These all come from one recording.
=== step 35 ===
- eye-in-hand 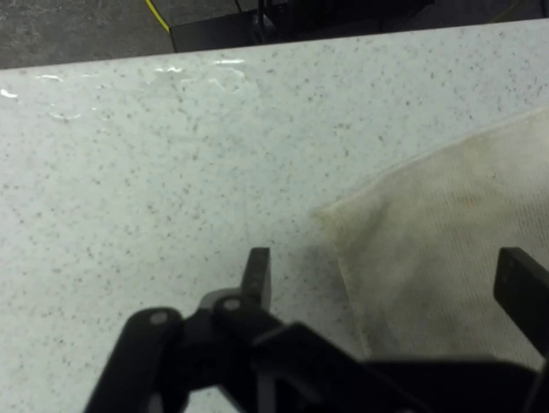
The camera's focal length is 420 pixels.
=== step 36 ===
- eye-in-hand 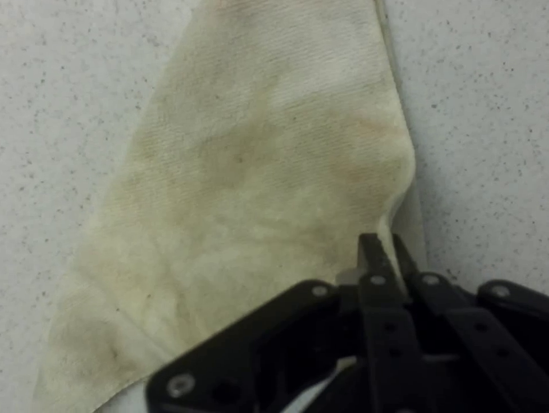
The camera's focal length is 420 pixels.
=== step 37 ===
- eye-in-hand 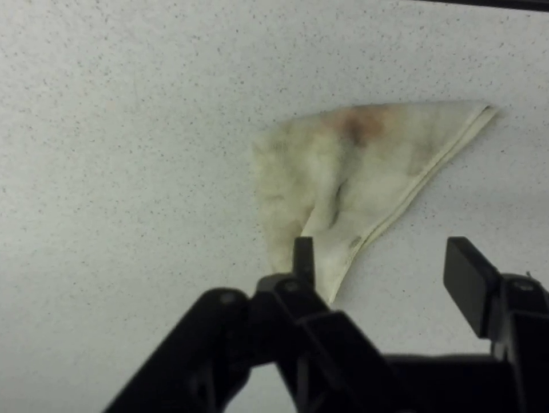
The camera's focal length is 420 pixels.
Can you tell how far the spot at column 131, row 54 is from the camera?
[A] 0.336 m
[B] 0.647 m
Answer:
A
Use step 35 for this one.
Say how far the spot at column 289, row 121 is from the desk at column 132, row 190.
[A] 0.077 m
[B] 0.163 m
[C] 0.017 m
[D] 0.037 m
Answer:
A
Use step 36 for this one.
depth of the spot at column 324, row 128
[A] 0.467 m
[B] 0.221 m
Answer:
B
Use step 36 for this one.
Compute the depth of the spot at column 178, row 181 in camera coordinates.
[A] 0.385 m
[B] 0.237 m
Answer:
B
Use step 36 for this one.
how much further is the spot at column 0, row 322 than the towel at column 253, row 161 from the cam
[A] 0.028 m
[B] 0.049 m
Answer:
B
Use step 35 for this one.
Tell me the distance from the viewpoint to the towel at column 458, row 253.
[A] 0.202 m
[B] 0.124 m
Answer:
A
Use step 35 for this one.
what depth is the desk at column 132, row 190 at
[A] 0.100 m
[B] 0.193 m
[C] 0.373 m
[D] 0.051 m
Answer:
B
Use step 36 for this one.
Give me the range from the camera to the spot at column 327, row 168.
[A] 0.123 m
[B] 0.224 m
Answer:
B
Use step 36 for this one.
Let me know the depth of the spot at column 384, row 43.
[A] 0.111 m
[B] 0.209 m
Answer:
B
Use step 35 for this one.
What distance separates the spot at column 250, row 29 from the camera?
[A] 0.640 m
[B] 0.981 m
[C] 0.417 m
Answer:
B
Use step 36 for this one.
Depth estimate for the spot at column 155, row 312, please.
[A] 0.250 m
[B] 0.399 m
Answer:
A
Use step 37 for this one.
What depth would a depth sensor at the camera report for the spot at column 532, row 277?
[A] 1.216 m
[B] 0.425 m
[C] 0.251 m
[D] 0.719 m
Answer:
B
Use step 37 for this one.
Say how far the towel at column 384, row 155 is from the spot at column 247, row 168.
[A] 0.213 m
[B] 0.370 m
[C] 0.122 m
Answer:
C
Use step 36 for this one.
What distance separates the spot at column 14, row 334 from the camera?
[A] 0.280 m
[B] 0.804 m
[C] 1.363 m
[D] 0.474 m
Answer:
A
